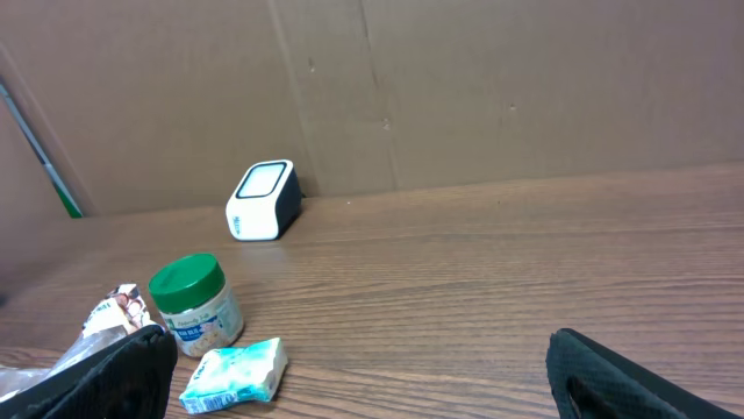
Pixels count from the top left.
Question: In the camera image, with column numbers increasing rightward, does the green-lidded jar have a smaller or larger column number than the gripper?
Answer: smaller

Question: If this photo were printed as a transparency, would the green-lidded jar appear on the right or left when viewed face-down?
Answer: right

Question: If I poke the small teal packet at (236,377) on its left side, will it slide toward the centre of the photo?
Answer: yes

